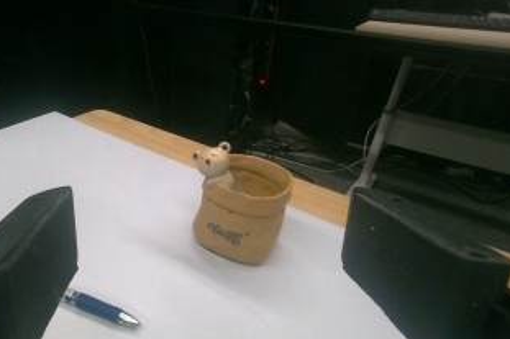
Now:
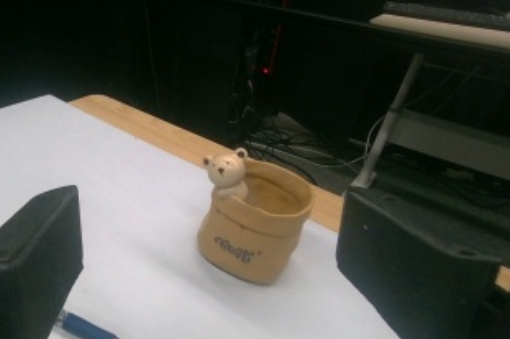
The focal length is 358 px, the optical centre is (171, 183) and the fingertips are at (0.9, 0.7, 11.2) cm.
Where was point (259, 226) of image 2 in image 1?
[245, 209]
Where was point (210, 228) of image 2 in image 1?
[203, 216]
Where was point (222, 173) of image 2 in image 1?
[209, 164]
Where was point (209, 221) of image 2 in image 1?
[201, 210]
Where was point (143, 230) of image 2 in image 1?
[144, 223]
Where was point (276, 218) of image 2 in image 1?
[258, 201]
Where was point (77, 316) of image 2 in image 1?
[88, 295]
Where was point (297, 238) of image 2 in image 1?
[280, 219]
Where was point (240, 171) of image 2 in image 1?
[224, 161]
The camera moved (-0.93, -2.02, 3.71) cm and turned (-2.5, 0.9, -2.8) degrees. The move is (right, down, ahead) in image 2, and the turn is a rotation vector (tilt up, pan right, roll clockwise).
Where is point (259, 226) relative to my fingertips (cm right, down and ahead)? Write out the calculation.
Same point in image 1: (245, 209)
Lens distortion: small
With the camera's turn undone = (245, 209) rotated by (2.5, -0.9, 2.8) degrees = (238, 197)
Shift in y = 197 - 226 = -29 px
Pixels from centre = 197 - 183 = 14 px
Depth = (focal length · move down - pixels from centre · move ahead) / shift = (358 · (-2.02) - 14 · 3.71) / (-29) = (-723.16 - 51.94) / (-29) = -775.1 / (-29) = 26.7 cm
Right of the camera = (x - centre x) · depth / focal length = (259 - 171) · 26.7 / 358 = 6.6 cm
Down from the camera = (y - centre y) · depth / focal length = (226 - 183) · 26.7 / 358 = 3.2 cm
Offset = (right, down, depth) - fingertips = (6.6, 3.2, 26.7) - (0.9, 0.7, 11.2) = (5.7, 2.5, 15.5) cm
Between the fingers? no
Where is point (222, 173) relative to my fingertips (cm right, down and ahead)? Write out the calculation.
Same point in image 1: (209, 164)
Lens distortion: small
With the camera's turn undone = (209, 164) rotated by (2.5, -0.9, 2.8) degrees = (205, 150)
Shift in y = 150 - 173 = -23 px
Pixels from centre = 150 - 183 = -33 px
Depth = (focal length · move down - pixels from centre · move ahead) / shift = (358 · (-2.02) - (-33) · 3.71) / (-23) = (-723.16 - (-122.43)) / (-23) = -600.73 / (-23) = 26.1 cm
Right of the camera = (x - centre x) · depth / focal length = (222 - 171) · 26.1 / 358 = 3.7 cm
Down from the camera = (y - centre y) · depth / focal length = (173 - 183) · 26.1 / 358 = -0.7 cm
Offset = (right, down, depth) - fingertips = (3.7, -0.7, 26.1) - (0.9, 0.7, 11.2) = (2.8, -1.4, 14.9) cm
Between the fingers? no
